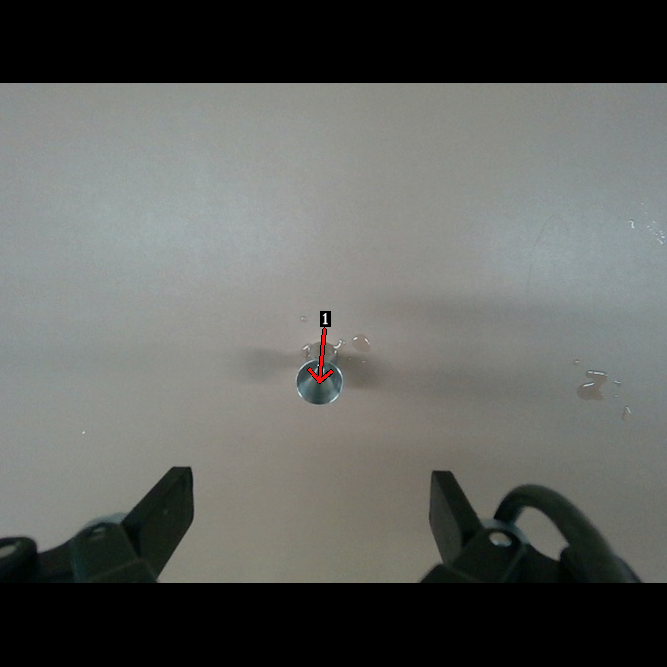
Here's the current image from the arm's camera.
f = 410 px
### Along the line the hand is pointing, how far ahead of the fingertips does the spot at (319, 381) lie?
Around 259 millimetres

